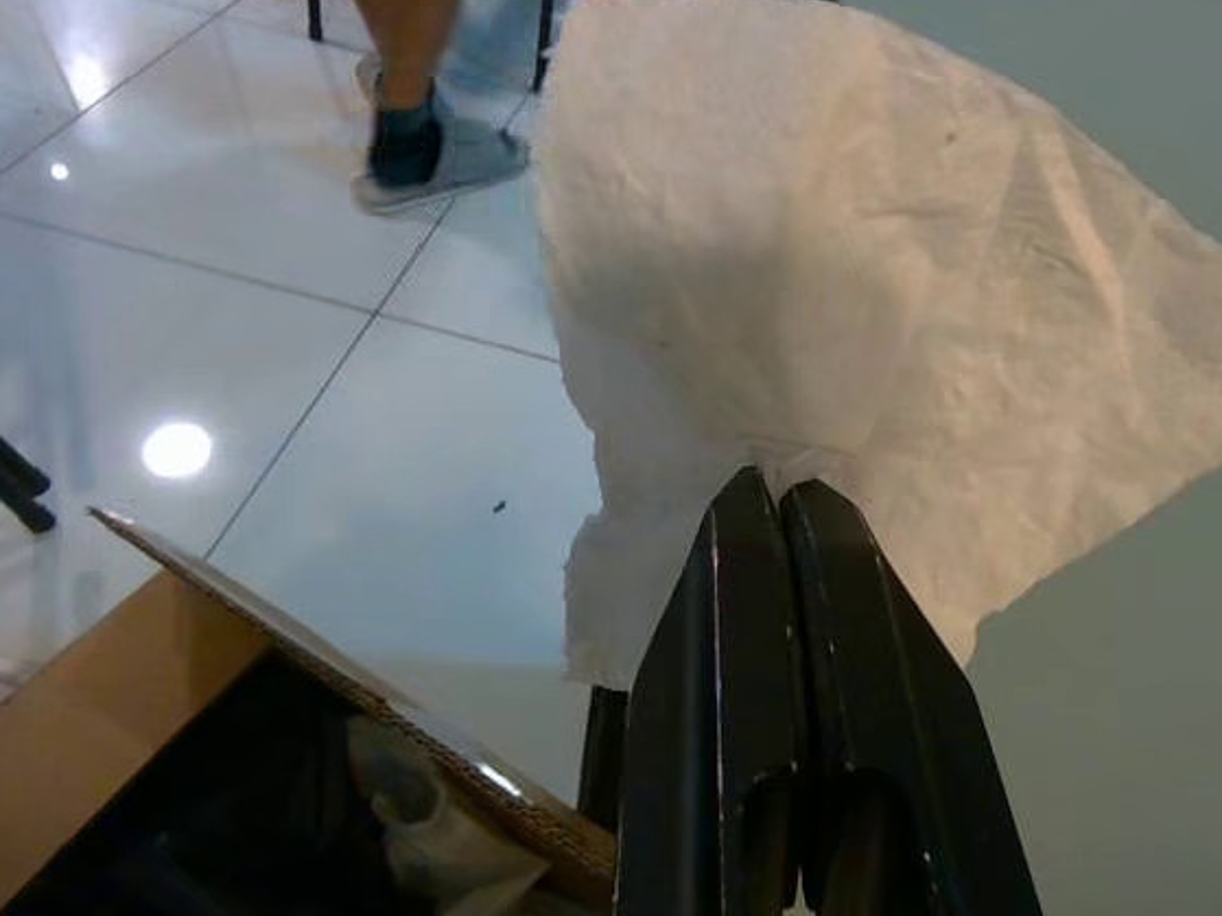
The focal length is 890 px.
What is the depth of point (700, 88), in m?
0.110
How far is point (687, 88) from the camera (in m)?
0.111
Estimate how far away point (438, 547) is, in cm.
87.0
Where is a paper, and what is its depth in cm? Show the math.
Position in the image: (847, 261)
Edges: (939, 46), (977, 622)
Apparent size = sqrt((977 - 939)^2 + (622 - 46)^2) = 577 px
Actual size ≈ 7.4 cm
Depth = focal length * actual size / apparent size = 890 * 7.4 / 577 = 11.4 cm
